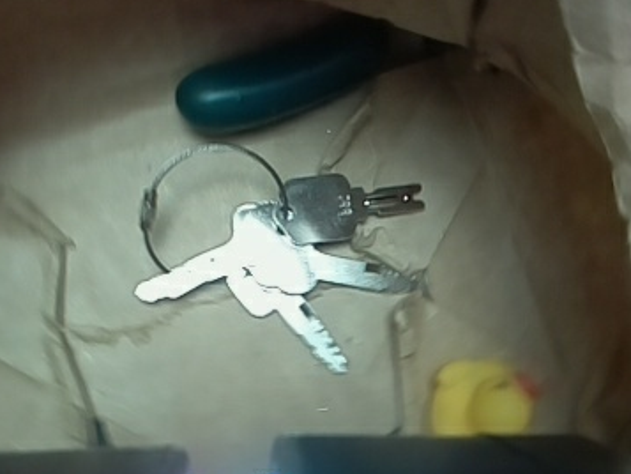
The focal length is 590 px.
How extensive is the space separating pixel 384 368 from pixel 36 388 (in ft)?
0.410

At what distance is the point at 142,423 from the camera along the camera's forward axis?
0.646 feet

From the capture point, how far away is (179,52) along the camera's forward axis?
196 millimetres

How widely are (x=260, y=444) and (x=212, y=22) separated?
0.145 metres

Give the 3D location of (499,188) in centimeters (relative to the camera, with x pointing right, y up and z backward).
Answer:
(6.5, 1.7, -22.0)

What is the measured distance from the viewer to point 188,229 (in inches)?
8.15

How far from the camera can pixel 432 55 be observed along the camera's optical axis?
0.731ft

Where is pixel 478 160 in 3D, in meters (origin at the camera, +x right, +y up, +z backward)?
(0.058, 0.027, -0.221)

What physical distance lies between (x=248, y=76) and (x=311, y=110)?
0.097 feet

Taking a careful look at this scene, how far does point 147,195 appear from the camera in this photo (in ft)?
0.678

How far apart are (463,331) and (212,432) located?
0.096 m

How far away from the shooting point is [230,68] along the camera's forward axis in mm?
194

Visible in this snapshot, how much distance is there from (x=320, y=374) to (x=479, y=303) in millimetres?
61

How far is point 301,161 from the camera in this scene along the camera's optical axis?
21.2 centimetres

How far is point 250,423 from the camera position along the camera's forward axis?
0.204 m

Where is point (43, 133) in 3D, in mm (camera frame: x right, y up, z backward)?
(-96, 38, -198)

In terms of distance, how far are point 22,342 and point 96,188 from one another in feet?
0.204

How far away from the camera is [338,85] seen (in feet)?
0.679
